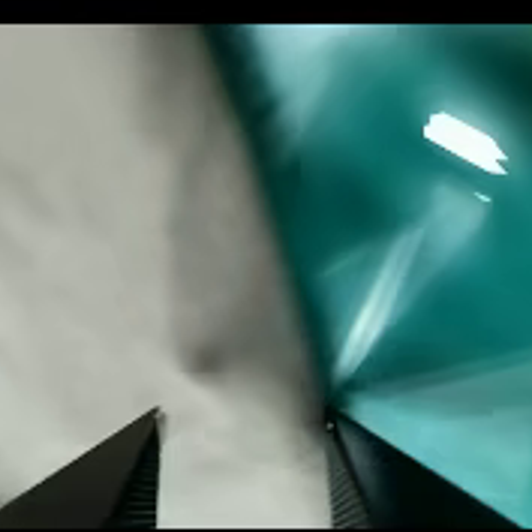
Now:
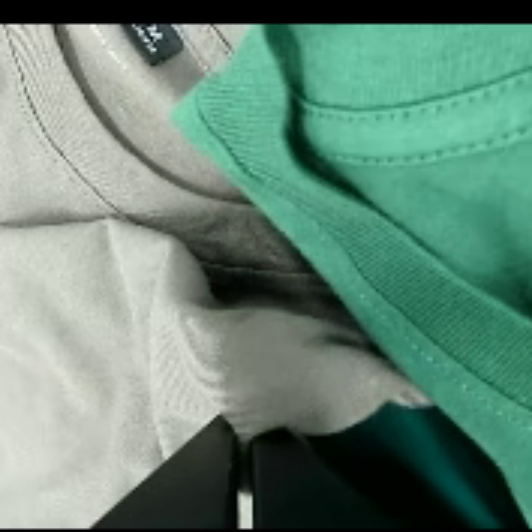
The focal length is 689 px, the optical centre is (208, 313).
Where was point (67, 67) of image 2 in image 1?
out of view
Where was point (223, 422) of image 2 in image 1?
on the gripper
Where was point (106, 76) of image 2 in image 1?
out of view
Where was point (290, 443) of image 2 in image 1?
on the gripper
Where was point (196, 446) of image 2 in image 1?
on the gripper
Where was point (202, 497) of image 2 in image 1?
on the gripper
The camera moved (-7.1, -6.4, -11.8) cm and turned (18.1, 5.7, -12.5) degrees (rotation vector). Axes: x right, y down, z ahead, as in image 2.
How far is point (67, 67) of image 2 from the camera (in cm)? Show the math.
Same point in image 1: out of view, so can't triangulate
Depth by eye ≈ 22.7 cm
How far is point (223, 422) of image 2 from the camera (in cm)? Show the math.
Same point in image 1: it moves with the camera, so can't triangulate
Depth by eye ≈ 15.4 cm
